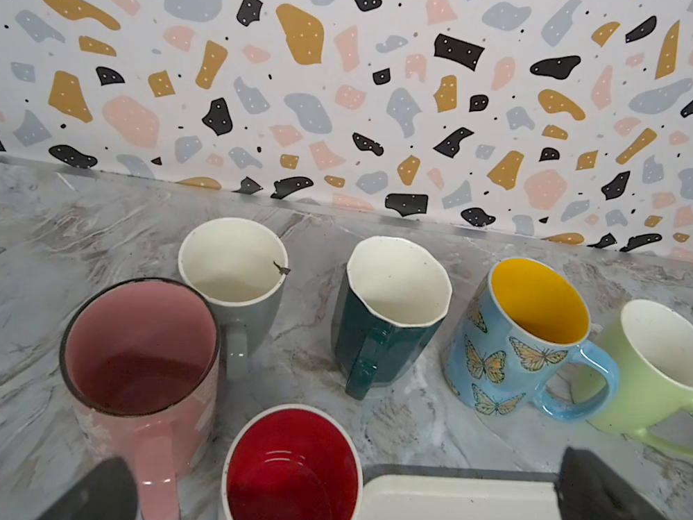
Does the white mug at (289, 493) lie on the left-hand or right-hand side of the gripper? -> left
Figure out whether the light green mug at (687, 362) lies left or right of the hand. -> right
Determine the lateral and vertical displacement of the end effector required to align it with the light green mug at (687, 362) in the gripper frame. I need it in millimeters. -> 299 millimeters to the right and 200 millimeters down
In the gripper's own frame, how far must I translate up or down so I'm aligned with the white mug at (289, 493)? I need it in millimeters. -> 232 millimeters down
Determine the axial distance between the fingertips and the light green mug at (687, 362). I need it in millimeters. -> ~247 millimeters
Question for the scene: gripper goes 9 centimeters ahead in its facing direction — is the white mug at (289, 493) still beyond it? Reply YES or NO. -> YES
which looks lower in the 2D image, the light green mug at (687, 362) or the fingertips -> the fingertips
